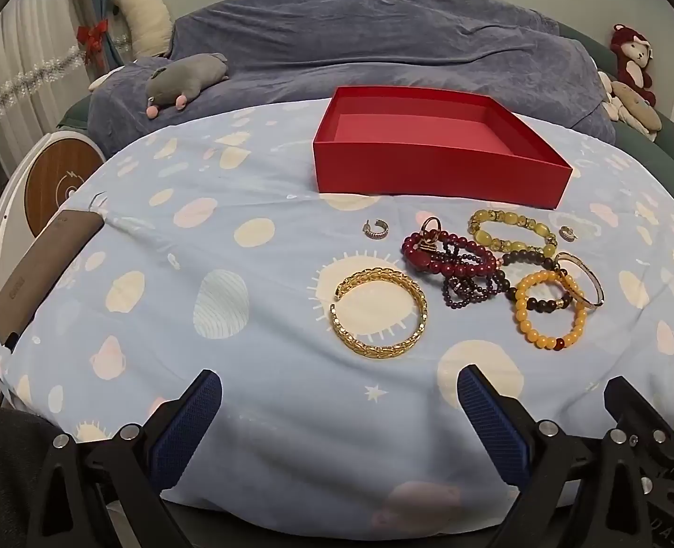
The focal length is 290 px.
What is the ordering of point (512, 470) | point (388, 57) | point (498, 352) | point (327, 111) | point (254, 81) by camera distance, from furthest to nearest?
point (388, 57), point (254, 81), point (327, 111), point (498, 352), point (512, 470)

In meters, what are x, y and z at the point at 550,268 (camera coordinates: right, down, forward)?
(0.164, -0.006, 0.178)

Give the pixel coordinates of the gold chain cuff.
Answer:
(379, 310)

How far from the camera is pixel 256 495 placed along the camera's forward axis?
10.3 centimetres

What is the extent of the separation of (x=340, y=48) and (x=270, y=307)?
1.300 m

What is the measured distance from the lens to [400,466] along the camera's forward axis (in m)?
0.110

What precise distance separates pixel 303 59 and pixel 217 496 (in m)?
1.427

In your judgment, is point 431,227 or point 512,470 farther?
point 431,227

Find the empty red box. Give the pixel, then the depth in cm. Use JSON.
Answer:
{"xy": [440, 157], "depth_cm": 21.0}

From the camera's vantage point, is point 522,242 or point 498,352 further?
point 522,242

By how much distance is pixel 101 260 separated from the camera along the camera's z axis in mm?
227

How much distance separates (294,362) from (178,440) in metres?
0.087

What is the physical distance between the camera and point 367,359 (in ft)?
0.491

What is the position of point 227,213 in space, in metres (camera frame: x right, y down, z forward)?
(-0.099, -0.055, 0.246)

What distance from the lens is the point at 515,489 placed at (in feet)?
0.299

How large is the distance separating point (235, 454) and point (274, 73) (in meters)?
1.324

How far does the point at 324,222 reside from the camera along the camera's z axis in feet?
0.739

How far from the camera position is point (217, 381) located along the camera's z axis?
0.106m

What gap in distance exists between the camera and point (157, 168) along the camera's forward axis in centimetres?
35.4
